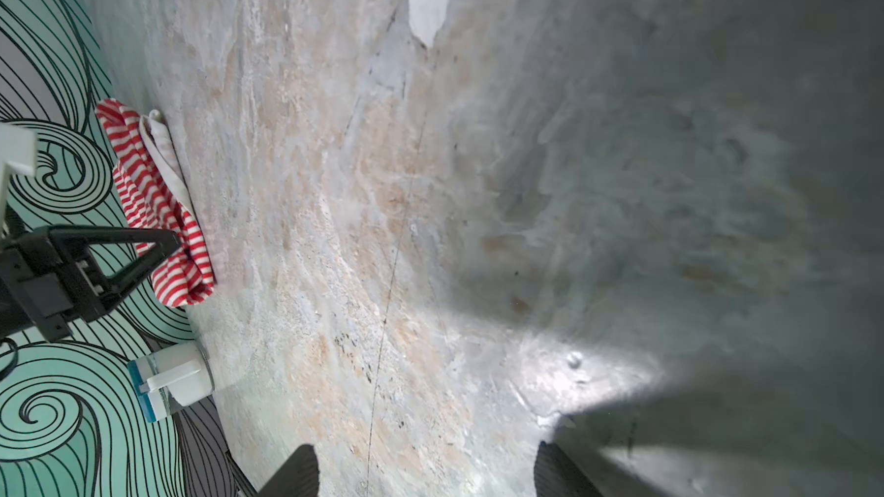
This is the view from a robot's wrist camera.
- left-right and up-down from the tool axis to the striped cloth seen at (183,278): Left by 23cm, down by 6cm.
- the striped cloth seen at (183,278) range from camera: 32cm.
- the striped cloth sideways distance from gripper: Left by 23cm.
